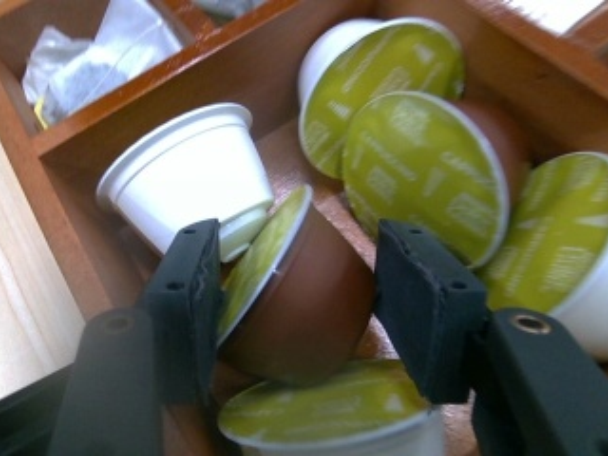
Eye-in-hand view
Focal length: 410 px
[request] how far is it the surface at (536, 50) to the surface at (185, 118)
[reply] 91mm
[request] how much further is the surface at (331, 27) than the surface at (145, 339) from the cam
[reply] 77mm
[request] How far does the camera sit from the surface at (215, 76)?
[reply] 121mm
[request] What is the distance between the camera and the surface at (185, 118)?
[reply] 102mm
[request] what is distance of the surface at (439, 86) to the camera
[reply] 131mm
